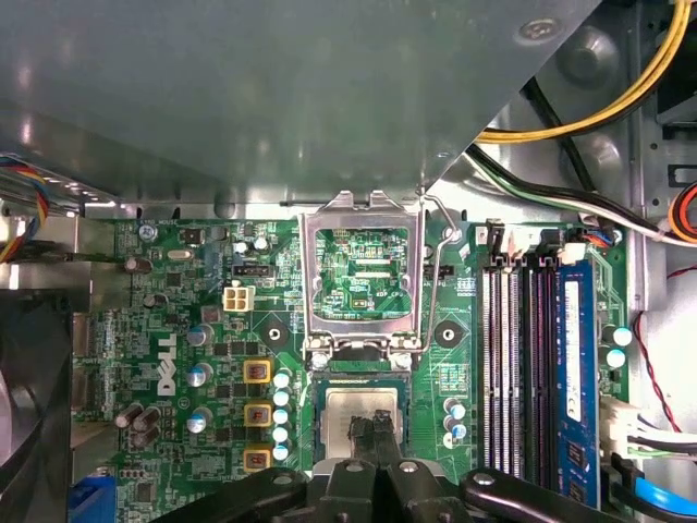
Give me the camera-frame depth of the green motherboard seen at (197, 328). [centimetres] 17.8 cm
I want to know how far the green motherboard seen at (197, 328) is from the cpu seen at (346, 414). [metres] 0.071 m
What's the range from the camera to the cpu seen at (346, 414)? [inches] 7.0 in
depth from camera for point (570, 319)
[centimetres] 17.0 cm
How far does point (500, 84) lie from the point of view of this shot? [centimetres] 8.0 cm
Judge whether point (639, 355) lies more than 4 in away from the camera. Yes
